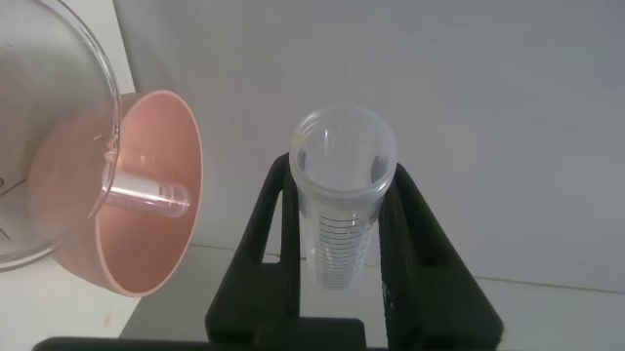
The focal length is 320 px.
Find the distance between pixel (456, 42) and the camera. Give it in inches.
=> Roughly 10.2in
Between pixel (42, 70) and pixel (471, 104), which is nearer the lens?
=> Pixel (42, 70)
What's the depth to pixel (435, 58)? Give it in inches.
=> Roughly 10.5in
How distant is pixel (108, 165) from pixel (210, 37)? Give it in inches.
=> Roughly 6.3in
